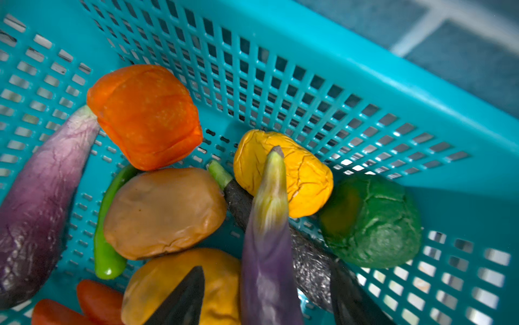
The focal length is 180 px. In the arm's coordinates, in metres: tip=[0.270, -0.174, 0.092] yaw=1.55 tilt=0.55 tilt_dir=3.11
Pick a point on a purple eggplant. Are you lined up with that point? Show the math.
Purple eggplant: pixel (51, 186)
Spot straight below the gripper: (261, 265)
Gap right in the image: about -0.163 m
Gap up in the image: about 0.044 m
Image right, in the arm's axes = (cos(yaw), sin(yaw)) = (cos(1.55), sin(1.55)) = (0.021, 1.000)
Image up, in the arm's axes = (-sin(yaw), cos(yaw)) = (-1.000, 0.021)
Move = gap right * image right + gap up * image up = -0.163 * (0.021, 1.000) + 0.044 * (-1.000, 0.021) = (-0.047, -0.162) m
New position = tip + move = (0.270, -0.174) + (-0.047, -0.162) = (0.223, -0.336) m
Length of the move = sqrt((-0.047)^2 + (-0.162)^2) = 0.169 m
Lined up (within 0.02 m)? 0.169 >= 0.02, so no
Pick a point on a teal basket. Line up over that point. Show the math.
Teal basket: pixel (271, 68)
Spot straight below the gripper: (261, 265)
Gap right in the image: about 0.006 m
Gap up in the image: about 0.104 m
Image right, in the arm's axes = (cos(yaw), sin(yaw)) = (cos(1.55), sin(1.55)) = (0.021, 1.000)
Image up, in the arm's axes = (-sin(yaw), cos(yaw)) = (-1.000, 0.021)
Move = gap right * image right + gap up * image up = 0.006 * (0.021, 1.000) + 0.104 * (-1.000, 0.021) = (-0.104, 0.008) m
New position = tip + move = (0.270, -0.174) + (-0.104, 0.008) = (0.166, -0.166) m
Length of the move = sqrt((-0.104)^2 + 0.008^2) = 0.104 m
Lined up before the move (within 0.02 m)? 0.104 >= 0.02, so no
